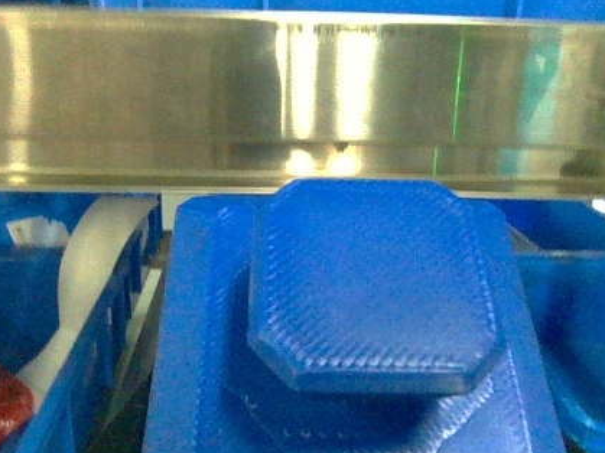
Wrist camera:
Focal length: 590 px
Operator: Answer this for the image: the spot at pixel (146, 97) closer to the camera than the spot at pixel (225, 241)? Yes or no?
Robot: No.
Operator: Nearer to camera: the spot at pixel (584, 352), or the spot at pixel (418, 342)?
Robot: spot at pixel (418, 342)
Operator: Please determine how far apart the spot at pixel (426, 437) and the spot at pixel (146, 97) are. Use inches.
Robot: 10.1
